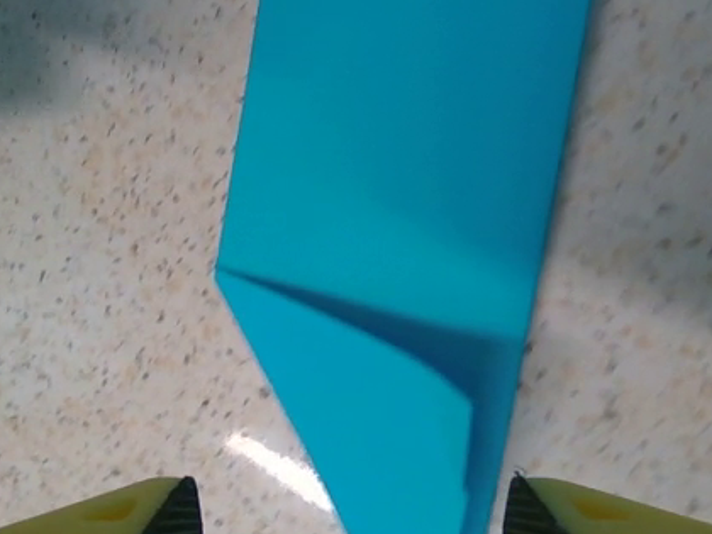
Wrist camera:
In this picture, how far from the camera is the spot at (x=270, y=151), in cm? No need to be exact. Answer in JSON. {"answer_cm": 20}
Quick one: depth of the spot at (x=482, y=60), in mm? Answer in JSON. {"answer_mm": 172}
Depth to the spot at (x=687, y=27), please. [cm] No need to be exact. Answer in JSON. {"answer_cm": 15}
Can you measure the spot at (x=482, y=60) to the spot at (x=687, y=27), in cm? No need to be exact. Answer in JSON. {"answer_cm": 5}
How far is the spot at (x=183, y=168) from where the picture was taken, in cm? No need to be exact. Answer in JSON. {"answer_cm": 21}
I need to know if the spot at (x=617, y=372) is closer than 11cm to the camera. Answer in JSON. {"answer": false}
